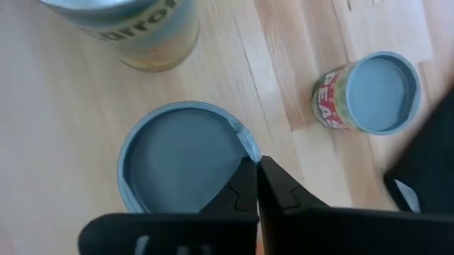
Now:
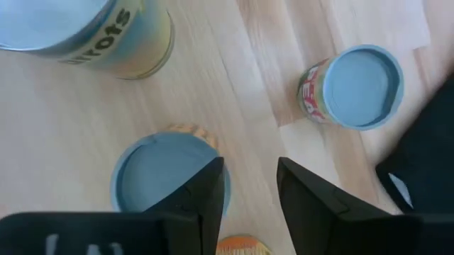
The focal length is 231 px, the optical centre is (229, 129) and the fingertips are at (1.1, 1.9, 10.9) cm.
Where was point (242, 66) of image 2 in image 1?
[258, 68]
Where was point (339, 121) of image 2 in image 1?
[359, 125]
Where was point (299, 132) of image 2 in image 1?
[311, 137]
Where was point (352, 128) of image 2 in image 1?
[372, 133]
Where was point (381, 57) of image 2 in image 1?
[398, 64]
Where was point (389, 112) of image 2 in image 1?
[406, 118]
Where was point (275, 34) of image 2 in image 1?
[291, 39]
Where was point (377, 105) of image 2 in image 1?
[394, 112]
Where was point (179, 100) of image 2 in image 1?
[201, 97]
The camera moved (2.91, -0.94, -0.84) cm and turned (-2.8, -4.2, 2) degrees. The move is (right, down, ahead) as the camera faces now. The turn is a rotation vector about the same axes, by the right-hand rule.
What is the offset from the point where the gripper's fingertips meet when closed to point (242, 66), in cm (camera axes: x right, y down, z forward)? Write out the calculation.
Match in image 1: (258, 68)
Lens distortion: small
With the camera's turn undone = (258, 68) rotated by (2.8, 4.2, -2) degrees = (274, 54)
Shift in x = 274 - 242 = 32 px
Pixels from centre = 274 - 229 = 45 px
Depth = (focal length × move right - pixels from centre × move ahead) / shift = (231 × 2.91 - 45 × (-0.84)) / 32 = (672.21 - (-37.8)) / 32 = 710.01 / 32 = 22.2 cm
Right of the camera = (x - centre x) × depth / focal length = (242 - 229) × 22.2 / 231 = 1.2 cm
Down from the camera = (y - centre y) × depth / focal length = (66 - 129) × 22.2 / 231 = -6.1 cm
Offset = (right, down, depth) - fingertips = (1.2, -6.1, 22.2) - (1.1, 1.9, 10.9) = (0.1, -8.0, 11.3) cm
Between the fingers? no
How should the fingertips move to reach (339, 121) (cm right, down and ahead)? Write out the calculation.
Match in image 1: (359, 125)
Lens distortion: small
With the camera's turn undone = (359, 125) rotated by (2.8, 4.2, -2) degrees = (382, 108)
Shift in x = 382 - 339 = 43 px
Pixels from centre = 382 - 229 = 153 px
Depth = (focal length × move right - pixels from centre × move ahead) / shift = (231 × 2.91 - 153 × (-0.84)) / 43 = (672.21 - (-128.52)) / 43 = 800.73 / 43 = 18.6 cm
Right of the camera = (x - centre x) × depth / focal length = (339 - 229) × 18.6 / 231 = 8.9 cm
Down from the camera = (y - centre y) × depth / focal length = (121 - 129) × 18.6 / 231 = -0.6 cm
Offset = (right, down, depth) - fingertips = (8.9, -0.6, 18.6) - (1.1, 1.9, 10.9) = (7.8, -2.5, 7.7) cm
Between the fingers? no
